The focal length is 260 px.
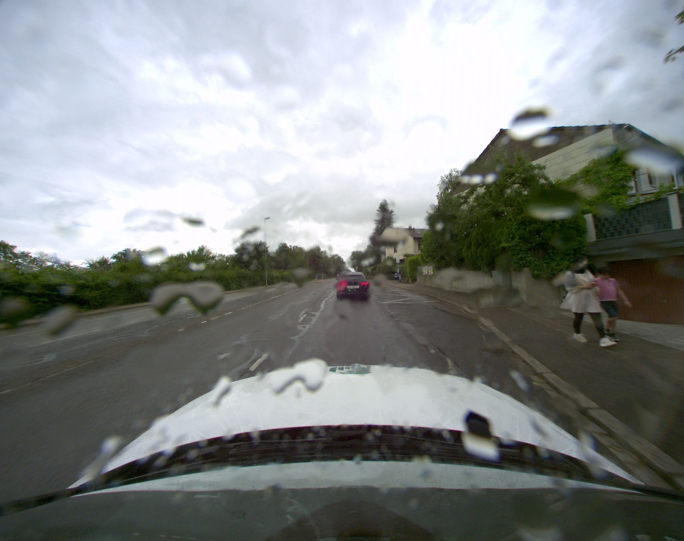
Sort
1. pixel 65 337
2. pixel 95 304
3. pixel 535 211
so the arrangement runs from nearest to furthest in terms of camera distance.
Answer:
pixel 65 337
pixel 535 211
pixel 95 304

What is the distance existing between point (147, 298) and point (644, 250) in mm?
28340

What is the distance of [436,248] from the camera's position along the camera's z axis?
18.3m

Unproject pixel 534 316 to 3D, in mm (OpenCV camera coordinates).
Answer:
(5049, 1264, 6871)

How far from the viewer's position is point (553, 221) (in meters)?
8.68

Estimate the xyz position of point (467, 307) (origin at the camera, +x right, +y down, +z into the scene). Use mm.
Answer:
(4317, 1359, 9164)

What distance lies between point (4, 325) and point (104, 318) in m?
3.91

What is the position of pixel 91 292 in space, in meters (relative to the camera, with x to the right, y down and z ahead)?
(-15.49, 1.42, 15.56)

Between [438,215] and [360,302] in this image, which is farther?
[438,215]

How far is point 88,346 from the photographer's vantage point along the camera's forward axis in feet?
19.4

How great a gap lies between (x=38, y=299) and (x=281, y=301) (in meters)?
12.2

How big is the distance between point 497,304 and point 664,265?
5202 millimetres

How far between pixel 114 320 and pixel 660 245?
19472 millimetres

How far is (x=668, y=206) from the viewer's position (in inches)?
315

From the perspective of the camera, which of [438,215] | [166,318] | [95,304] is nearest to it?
[166,318]

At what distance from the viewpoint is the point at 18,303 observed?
1283 centimetres

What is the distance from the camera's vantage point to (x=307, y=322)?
7.65 m

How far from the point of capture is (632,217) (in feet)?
28.8

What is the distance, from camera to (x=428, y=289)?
56.0ft

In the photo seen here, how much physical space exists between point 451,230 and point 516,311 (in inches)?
322

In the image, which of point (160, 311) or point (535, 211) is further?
point (160, 311)

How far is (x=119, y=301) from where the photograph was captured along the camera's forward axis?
18.1m

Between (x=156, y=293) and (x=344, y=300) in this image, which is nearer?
(x=344, y=300)
